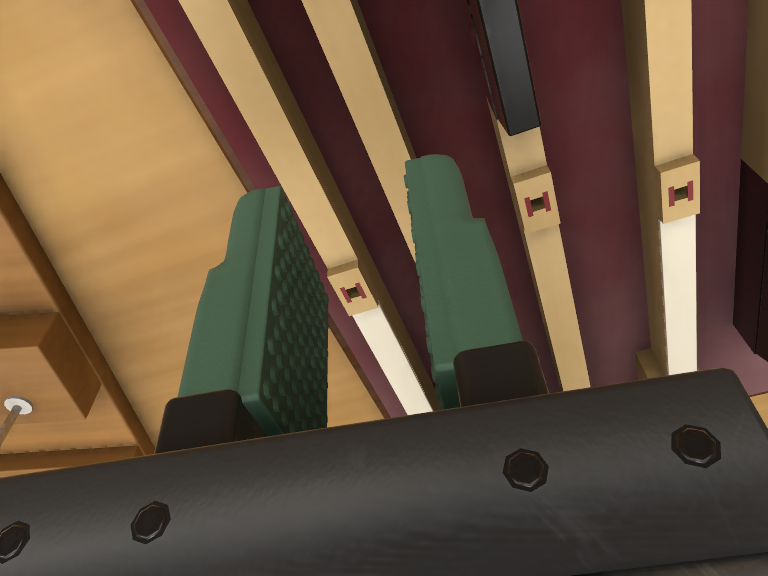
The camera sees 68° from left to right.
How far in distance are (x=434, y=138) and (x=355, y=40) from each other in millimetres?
53

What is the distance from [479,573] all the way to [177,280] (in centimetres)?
22.9

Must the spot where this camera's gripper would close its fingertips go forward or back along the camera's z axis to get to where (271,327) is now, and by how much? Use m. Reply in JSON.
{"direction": "back", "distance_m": 0.036}

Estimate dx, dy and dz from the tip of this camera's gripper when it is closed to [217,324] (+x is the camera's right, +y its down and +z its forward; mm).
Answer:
(-22, 18, -37)

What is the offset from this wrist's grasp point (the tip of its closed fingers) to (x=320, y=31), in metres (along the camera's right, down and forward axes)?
(-0.013, -0.062, 0.033)

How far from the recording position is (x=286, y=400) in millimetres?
96

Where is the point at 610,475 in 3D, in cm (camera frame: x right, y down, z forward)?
(2.4, 2.0, 5.9)

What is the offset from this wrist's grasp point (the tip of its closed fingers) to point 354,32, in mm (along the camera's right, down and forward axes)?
(-3, -62, 33)

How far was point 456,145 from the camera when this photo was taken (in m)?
0.209

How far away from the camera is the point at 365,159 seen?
212 millimetres

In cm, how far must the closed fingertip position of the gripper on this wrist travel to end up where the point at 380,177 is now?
6.9

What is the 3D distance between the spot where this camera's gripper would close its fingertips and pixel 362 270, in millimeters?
88

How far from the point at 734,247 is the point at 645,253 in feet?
0.132

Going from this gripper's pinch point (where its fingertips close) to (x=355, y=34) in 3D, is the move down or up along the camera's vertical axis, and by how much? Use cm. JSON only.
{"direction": "up", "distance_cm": 6.2}

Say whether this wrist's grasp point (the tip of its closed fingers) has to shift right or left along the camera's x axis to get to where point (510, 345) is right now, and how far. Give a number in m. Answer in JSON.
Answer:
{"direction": "right", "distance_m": 0.023}

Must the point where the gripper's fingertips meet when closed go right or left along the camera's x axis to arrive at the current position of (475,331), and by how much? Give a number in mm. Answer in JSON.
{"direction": "right", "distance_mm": 18}

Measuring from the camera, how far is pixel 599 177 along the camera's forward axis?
0.220 m

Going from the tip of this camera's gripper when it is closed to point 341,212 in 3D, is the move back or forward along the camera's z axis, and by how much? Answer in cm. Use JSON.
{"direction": "forward", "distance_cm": 8.3}

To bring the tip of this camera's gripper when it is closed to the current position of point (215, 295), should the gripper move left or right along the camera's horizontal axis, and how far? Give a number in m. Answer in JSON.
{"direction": "left", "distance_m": 0.024}

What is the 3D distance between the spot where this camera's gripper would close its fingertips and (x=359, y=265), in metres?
0.086
